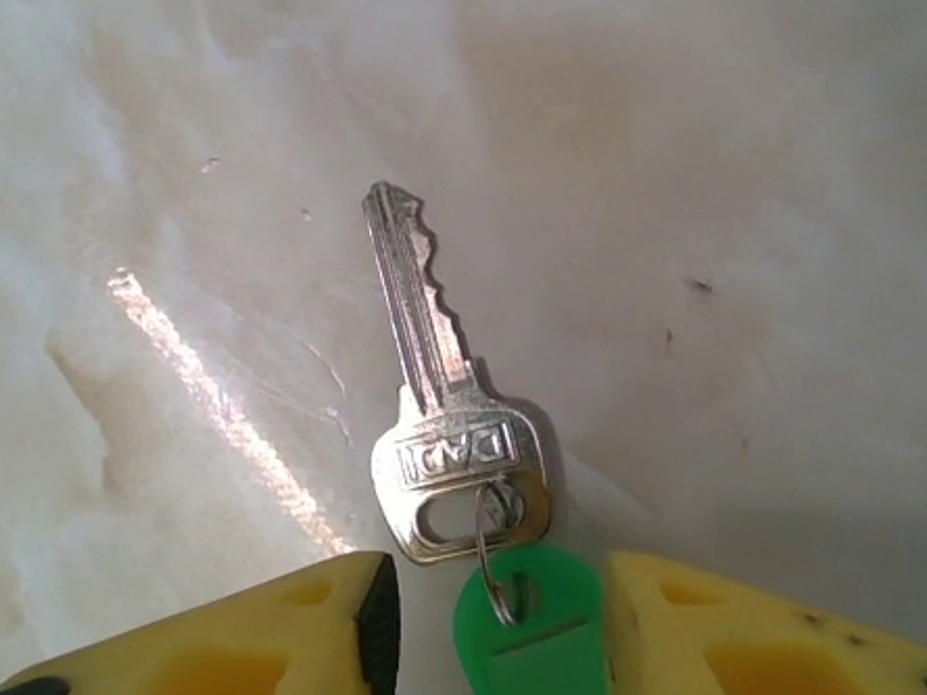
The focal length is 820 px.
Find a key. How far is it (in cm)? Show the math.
Pixel: (458, 439)
Edge pixels: (417, 199), (471, 552)
Apparent size = sqrt((471 - 417)^2 + (552 - 199)^2) = 357 px
Actual size: about 4.9 cm
Depth = focal length * actual size / apparent size = 820 * 4.9 / 357 = 11.3 cm
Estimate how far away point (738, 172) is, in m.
0.108
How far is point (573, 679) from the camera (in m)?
0.105
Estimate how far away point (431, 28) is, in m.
0.116
